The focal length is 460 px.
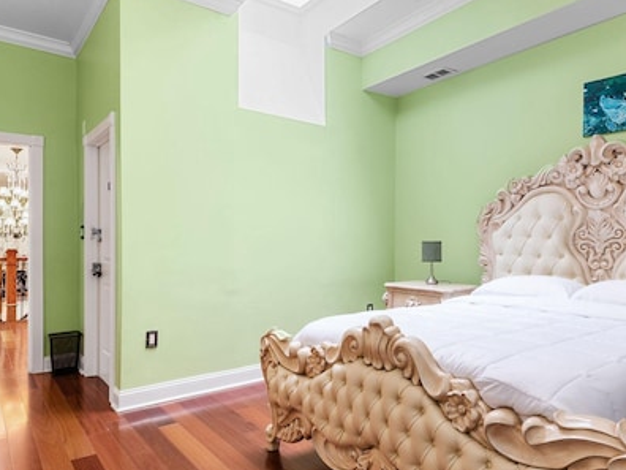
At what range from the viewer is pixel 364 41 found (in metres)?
4.52

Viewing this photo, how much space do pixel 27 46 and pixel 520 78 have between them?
13.9ft

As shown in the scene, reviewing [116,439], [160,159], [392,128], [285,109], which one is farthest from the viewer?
[392,128]

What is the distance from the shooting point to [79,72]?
4403mm

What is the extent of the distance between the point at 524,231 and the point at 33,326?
4202 millimetres

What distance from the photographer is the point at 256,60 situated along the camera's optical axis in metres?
3.97

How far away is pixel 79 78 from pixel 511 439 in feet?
15.0

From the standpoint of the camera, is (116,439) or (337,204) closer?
(116,439)

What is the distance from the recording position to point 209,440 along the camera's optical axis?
8.73ft

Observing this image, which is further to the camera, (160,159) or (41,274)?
(41,274)

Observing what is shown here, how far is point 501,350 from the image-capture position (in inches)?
65.0

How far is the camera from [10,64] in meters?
4.18

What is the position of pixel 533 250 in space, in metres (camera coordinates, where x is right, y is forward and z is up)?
(1.67, 3.42, -0.12)

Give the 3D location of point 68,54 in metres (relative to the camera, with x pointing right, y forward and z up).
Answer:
(-2.23, 4.43, 1.65)

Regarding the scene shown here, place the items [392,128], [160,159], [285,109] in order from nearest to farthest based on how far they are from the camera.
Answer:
[160,159] → [285,109] → [392,128]

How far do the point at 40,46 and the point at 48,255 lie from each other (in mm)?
1854

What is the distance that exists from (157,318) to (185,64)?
1878mm

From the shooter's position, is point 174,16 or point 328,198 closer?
point 174,16

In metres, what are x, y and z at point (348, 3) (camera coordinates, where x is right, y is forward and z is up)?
(0.31, 3.96, 1.94)

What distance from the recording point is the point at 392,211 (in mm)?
4860

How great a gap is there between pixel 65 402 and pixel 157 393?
67cm

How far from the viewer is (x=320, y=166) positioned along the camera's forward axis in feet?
14.1

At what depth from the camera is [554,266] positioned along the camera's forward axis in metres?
3.28
